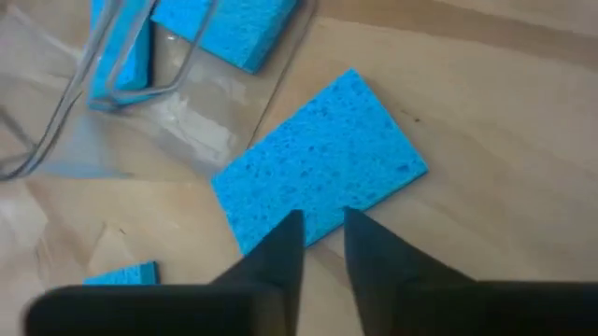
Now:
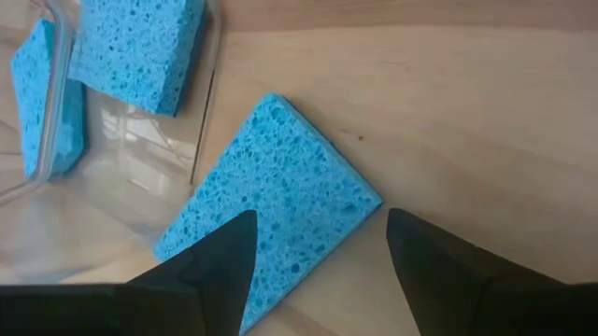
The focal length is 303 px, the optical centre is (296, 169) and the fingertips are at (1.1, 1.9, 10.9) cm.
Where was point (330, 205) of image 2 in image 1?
[388, 163]
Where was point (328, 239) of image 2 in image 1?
[380, 189]
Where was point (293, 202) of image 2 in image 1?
[356, 156]
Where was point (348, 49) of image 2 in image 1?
[421, 50]
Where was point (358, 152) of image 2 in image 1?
[413, 130]
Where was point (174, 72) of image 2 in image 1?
[266, 36]
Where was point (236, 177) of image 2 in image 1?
[308, 130]
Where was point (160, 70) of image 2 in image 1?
[255, 31]
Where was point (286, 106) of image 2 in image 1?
[364, 81]
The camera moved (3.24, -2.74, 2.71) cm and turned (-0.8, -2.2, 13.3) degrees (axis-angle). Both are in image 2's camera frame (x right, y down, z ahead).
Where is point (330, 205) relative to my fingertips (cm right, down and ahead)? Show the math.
Same point in image 1: (388, 163)
Lens distortion: small
Without the rotation = (388, 163) rotated by (0.8, 2.2, -13.3) degrees = (396, 136)
Parallax in y = 136 - 205 = -69 px
Pixels from centre = 136 - 169 = -33 px
Depth = (focal length * move down - pixels from centre * move ahead) / parallax = (303 * (-2.74) - (-33) * 2.71) / (-69) = (-830.22 - (-89.43)) / (-69) = -740.79 / (-69) = 10.7 cm
Right of the camera = (x - centre x) * depth / focal length = (330 - 296) * 10.7 / 303 = 1.2 cm
Down from the camera = (y - centre y) * depth / focal length = (205 - 169) * 10.7 / 303 = 1.3 cm
From the fingertips = (right, down, depth) - fingertips = (1.2, 1.3, 10.7) - (1.1, 1.9, 10.9) = (0.1, -0.6, -0.2) cm
Between the fingers? yes
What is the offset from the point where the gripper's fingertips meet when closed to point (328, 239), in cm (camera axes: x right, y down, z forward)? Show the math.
Same point in image 1: (380, 189)
Lens distortion: small
Without the rotation = (380, 189) rotated by (0.8, 2.2, -13.3) degrees = (394, 164)
Parallax in y = 164 - 239 = -75 px
Pixels from centre = 164 - 169 = -5 px
Depth = (focal length * move down - pixels from centre * move ahead) / parallax = (303 * (-2.74) - (-5) * 2.71) / (-75) = (-830.22 - (-13.55)) / (-75) = -816.67 / (-75) = 10.9 cm
Right of the camera = (x - centre x) * depth / focal length = (328 - 296) * 10.9 / 303 = 1.2 cm
Down from the camera = (y - centre y) * depth / focal length = (239 - 169) * 10.9 / 303 = 2.5 cm
From the fingertips = (right, down, depth) - fingertips = (1.2, 2.5, 10.9) - (1.1, 1.9, 10.9) = (0.1, 0.6, 0.0) cm
Between the fingers? yes
